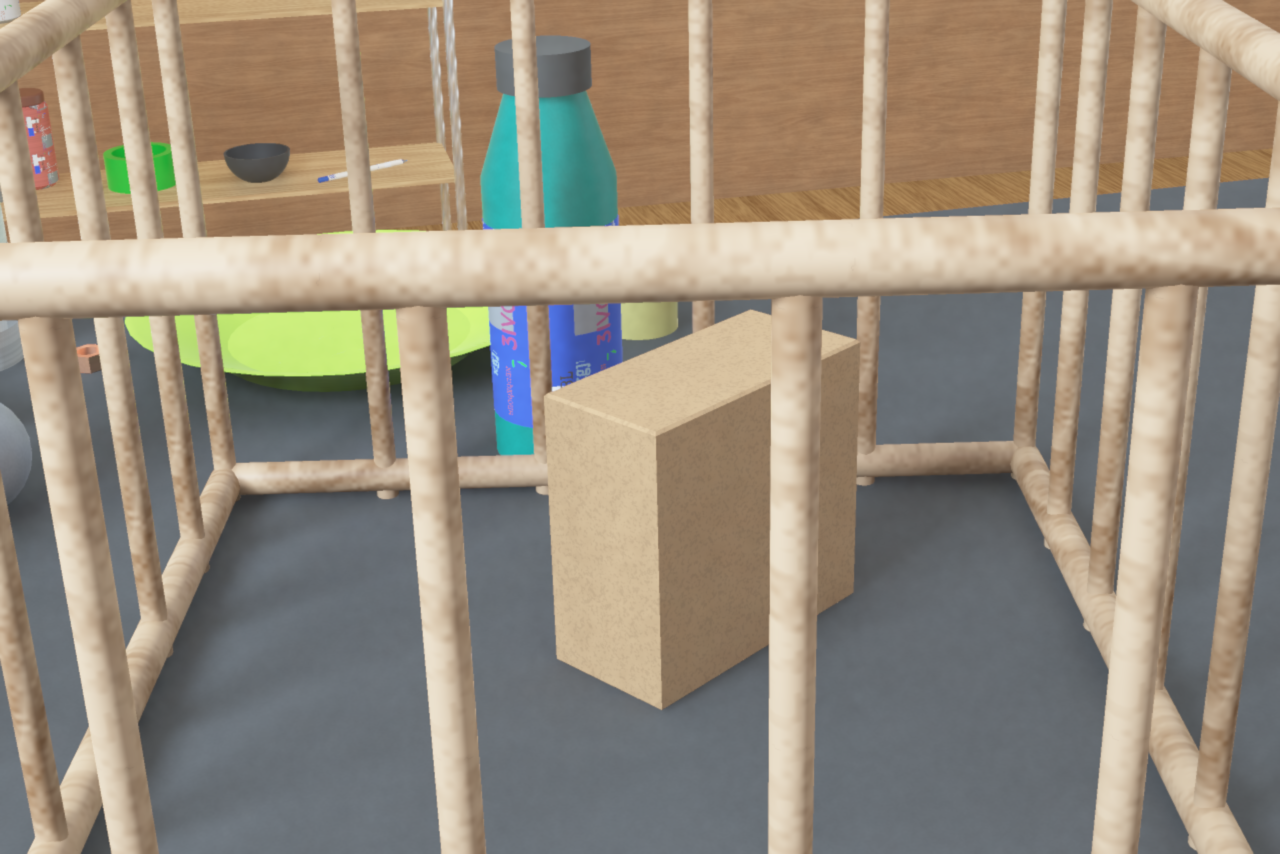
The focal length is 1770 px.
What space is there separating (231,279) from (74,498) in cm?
4.2

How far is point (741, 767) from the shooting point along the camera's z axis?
1.410ft

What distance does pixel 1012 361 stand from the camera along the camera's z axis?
0.666 m

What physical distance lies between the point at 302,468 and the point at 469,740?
312 mm

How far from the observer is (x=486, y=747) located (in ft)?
1.444

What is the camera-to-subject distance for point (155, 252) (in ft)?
0.773

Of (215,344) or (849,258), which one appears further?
(215,344)

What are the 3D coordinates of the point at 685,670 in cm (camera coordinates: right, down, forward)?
(1.2, 6.3, 45.5)

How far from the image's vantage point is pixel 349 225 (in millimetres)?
3950

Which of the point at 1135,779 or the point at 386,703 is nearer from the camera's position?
the point at 1135,779

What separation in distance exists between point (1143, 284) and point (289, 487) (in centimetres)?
37.7

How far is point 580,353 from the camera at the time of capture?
0.573 m

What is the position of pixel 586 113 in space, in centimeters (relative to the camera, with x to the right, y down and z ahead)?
(-1.7, -9.8, 55.4)

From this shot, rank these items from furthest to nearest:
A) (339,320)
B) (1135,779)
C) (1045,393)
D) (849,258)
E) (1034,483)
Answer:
(339,320) → (1045,393) → (1034,483) → (1135,779) → (849,258)

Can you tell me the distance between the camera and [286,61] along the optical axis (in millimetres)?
3780

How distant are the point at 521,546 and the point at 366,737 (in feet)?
0.351

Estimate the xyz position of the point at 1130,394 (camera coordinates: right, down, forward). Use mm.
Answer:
(126, -8, 456)

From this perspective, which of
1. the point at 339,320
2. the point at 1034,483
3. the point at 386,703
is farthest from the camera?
the point at 339,320

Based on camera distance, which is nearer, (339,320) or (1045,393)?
(1045,393)

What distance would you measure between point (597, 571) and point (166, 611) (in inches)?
4.78

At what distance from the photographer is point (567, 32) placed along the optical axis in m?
3.893

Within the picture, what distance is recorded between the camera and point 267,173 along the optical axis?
2486mm

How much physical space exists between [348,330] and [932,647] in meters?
0.312
